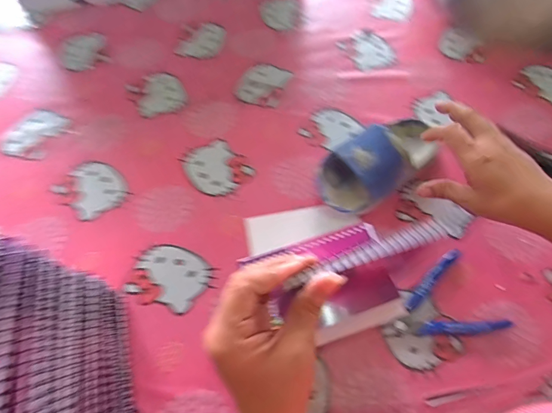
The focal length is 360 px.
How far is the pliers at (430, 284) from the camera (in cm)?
36.9
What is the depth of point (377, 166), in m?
0.391
